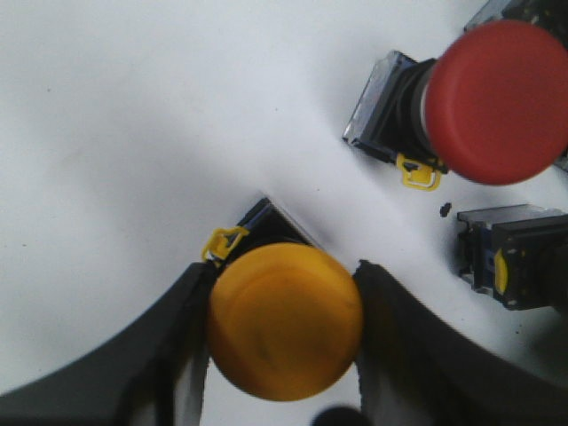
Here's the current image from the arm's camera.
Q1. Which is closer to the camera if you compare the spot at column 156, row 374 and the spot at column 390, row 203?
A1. the spot at column 156, row 374

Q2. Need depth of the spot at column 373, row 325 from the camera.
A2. 4.2 inches

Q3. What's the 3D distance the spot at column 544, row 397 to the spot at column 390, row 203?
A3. 4.7 inches

